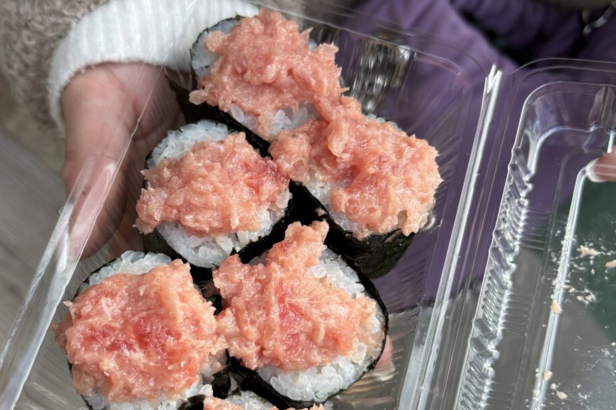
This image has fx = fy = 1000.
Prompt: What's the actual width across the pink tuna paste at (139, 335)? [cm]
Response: The pink tuna paste at (139, 335) is approximately 4.2 centimeters in width.

